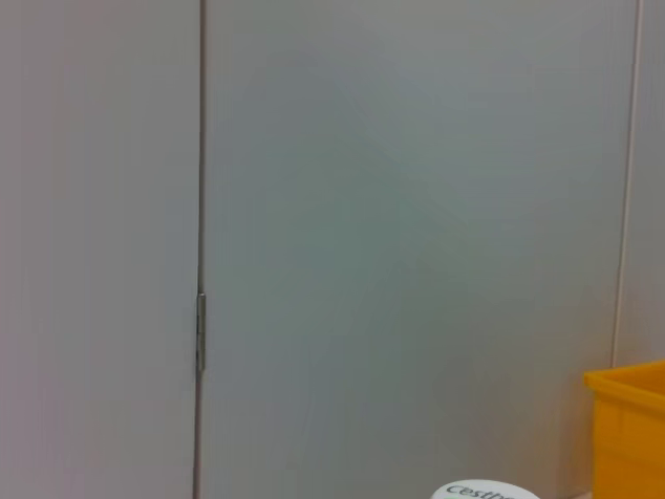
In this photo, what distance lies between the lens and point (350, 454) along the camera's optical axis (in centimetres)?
44.0

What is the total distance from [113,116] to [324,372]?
20.6cm

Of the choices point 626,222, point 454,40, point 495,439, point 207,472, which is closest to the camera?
point 207,472

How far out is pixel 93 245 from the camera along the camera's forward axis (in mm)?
335

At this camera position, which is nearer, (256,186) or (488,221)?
(256,186)

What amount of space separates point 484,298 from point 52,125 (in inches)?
12.80

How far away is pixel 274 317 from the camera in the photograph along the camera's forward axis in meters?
0.397

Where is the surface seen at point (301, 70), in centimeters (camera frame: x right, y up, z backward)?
(-1.9, 10.8, -38.5)

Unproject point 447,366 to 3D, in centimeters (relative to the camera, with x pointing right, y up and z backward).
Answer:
(8.6, -8.8, -48.1)

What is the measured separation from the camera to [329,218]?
409 millimetres

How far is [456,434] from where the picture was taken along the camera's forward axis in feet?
1.619

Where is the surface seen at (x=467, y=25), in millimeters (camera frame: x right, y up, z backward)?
(94, 157, -453)

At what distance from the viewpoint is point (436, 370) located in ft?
1.558

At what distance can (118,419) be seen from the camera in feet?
1.161

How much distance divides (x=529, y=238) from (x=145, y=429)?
324 mm

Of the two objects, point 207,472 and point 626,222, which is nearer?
point 207,472

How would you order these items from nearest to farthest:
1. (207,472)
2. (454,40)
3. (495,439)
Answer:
(207,472) < (454,40) < (495,439)

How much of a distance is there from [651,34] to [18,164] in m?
0.532

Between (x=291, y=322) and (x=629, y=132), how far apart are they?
370 millimetres

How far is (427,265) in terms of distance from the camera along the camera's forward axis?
458 millimetres

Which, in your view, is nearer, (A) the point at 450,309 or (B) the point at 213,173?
(B) the point at 213,173

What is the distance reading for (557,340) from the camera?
549 millimetres

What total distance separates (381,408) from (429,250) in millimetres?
117
